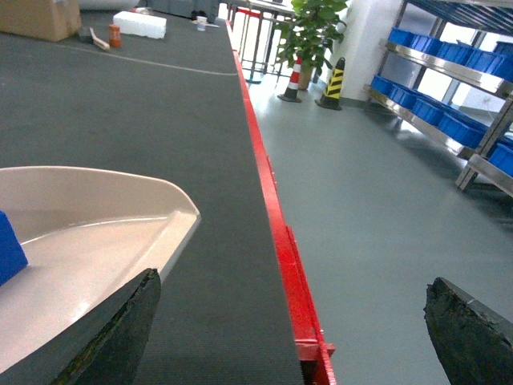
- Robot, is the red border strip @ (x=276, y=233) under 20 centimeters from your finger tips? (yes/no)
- No
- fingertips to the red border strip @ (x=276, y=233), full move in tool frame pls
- 1.0 centimeters right, 24.8 centimeters down and 36.2 centimeters forward
